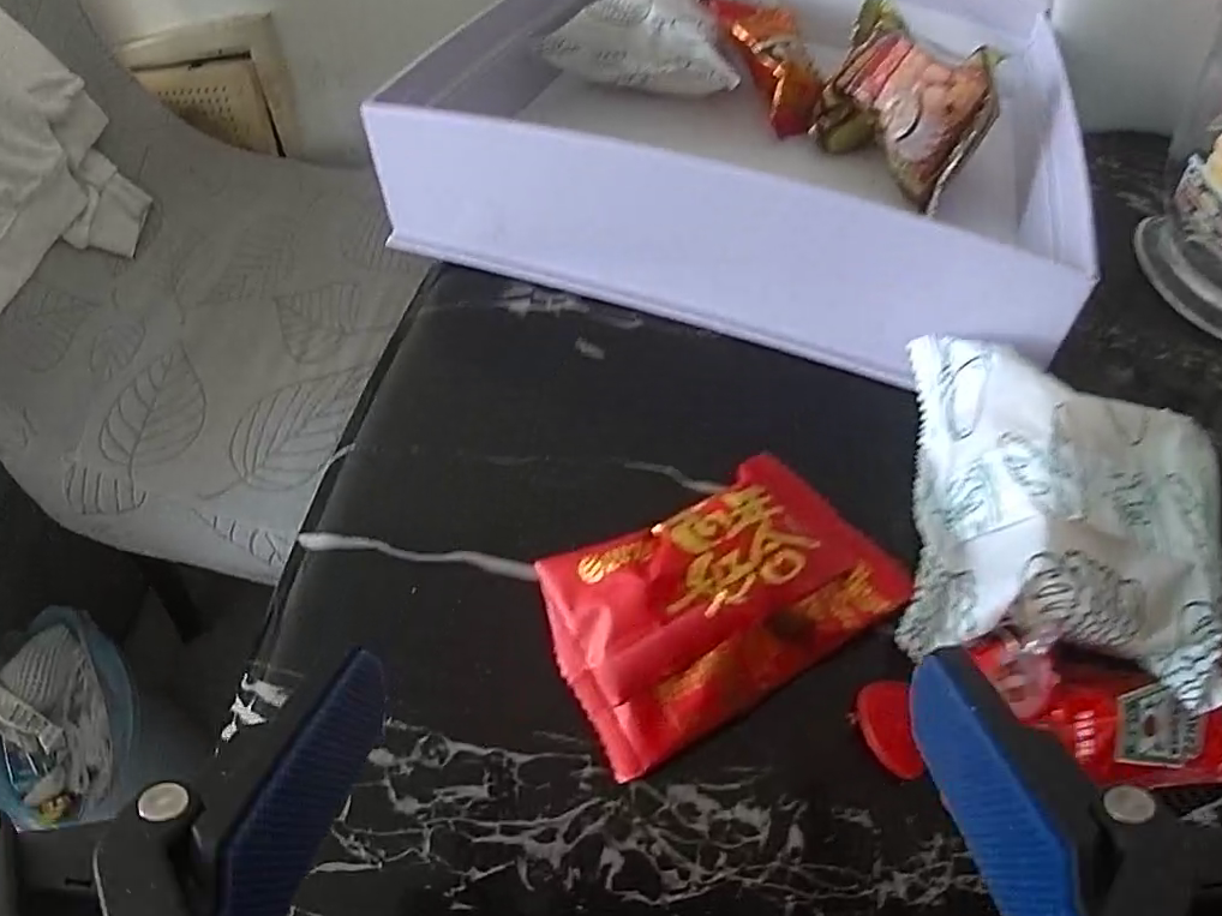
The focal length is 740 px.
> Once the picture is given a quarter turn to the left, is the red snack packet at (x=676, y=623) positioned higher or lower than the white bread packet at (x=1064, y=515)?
lower
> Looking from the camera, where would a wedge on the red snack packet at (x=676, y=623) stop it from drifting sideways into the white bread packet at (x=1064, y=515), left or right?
right
